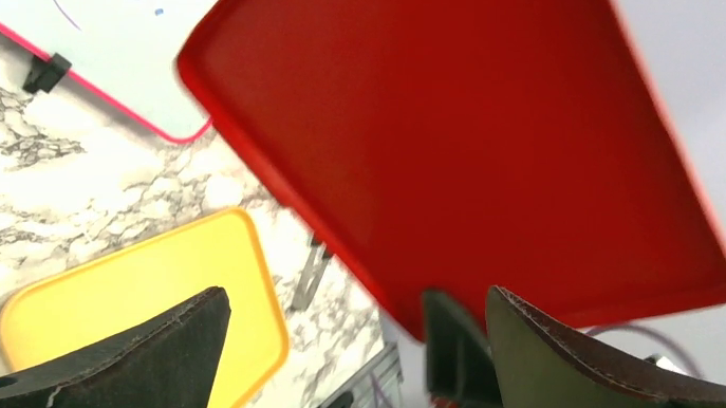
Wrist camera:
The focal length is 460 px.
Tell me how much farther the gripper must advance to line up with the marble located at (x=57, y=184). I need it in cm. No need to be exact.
20 cm.
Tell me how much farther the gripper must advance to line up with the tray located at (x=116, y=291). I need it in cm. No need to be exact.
15 cm.
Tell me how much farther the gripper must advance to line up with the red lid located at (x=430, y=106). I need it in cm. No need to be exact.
11 cm.
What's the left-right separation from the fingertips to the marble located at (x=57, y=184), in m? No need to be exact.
Left: 0.26 m.
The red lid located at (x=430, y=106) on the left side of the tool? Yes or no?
No.
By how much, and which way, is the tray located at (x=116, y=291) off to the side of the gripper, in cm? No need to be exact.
Left: 23 cm.
